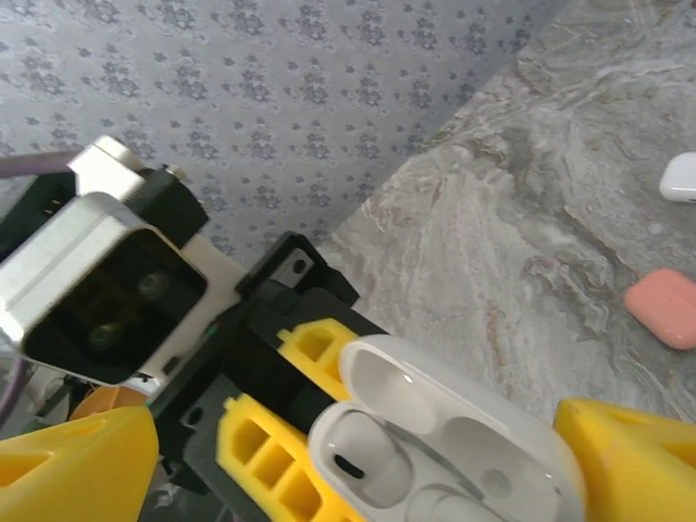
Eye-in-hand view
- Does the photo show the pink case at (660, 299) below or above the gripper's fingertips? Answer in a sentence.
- The pink case at (660, 299) appears above the gripper's fingertips in the photo.
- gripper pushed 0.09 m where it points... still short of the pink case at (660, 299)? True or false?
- True.
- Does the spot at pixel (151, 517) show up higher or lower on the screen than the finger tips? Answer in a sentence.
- In the image, the spot at pixel (151, 517) appears lower than the finger tips.
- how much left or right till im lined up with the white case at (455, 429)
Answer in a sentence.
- The side-to-side move that centers the gripper on the white case at (455, 429) is 2.1 cm to the right.
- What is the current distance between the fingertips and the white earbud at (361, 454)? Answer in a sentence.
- The gap between the jaw tips and the white earbud at (361, 454) is about 1.4 cm.
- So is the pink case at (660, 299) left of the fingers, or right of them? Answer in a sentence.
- Horizontally, the pink case at (660, 299) is offset from the gripper to the right.
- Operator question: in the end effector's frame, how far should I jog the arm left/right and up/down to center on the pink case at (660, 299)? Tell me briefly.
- Shift 22.8 cm to the right and 8.5 cm down.
